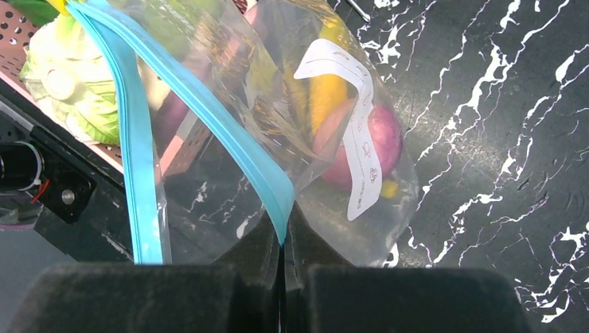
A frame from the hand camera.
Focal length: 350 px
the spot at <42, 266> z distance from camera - 47.1 centimeters
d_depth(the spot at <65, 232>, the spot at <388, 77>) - 10.0 centimeters
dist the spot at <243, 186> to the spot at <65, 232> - 26.7 centimeters
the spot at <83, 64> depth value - 29.3 centimeters
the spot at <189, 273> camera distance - 3.4 centimeters
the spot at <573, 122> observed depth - 32.6 centimeters
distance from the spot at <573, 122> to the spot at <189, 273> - 40.2 centimeters
